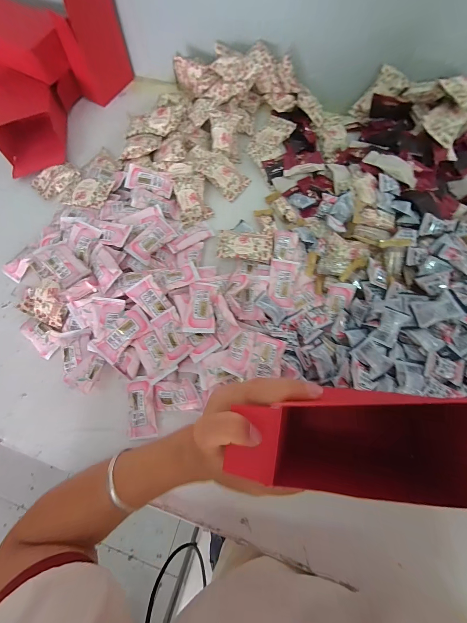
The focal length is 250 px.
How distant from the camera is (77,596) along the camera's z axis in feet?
0.607

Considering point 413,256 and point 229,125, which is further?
point 229,125

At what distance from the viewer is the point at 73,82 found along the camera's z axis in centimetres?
47.2

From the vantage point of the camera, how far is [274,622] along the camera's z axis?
0.196 meters

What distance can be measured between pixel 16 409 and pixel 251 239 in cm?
39.7

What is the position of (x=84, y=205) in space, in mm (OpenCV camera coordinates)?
(-233, -165, 390)

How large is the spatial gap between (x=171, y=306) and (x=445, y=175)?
0.478 metres

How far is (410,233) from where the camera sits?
339mm

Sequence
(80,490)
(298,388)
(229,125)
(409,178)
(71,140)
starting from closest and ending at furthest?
(298,388) → (80,490) → (409,178) → (229,125) → (71,140)

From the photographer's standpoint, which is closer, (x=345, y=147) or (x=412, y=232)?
(x=412, y=232)

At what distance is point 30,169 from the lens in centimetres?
45.2

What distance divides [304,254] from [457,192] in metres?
0.265

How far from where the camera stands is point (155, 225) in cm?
38.2

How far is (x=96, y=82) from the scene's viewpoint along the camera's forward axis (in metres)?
0.467

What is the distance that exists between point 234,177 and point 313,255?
196mm

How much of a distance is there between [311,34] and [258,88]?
51.4 cm

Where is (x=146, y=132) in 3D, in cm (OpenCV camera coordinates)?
(-15.4, -31.7, 44.2)

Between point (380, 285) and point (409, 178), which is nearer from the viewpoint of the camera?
point (380, 285)

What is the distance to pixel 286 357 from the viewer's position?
32.1 cm

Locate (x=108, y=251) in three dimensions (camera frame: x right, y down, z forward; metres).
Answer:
(-0.181, -0.086, 0.360)

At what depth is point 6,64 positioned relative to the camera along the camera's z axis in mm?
443

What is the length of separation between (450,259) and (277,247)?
0.698 ft

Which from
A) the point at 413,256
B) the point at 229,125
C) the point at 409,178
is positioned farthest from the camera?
the point at 229,125
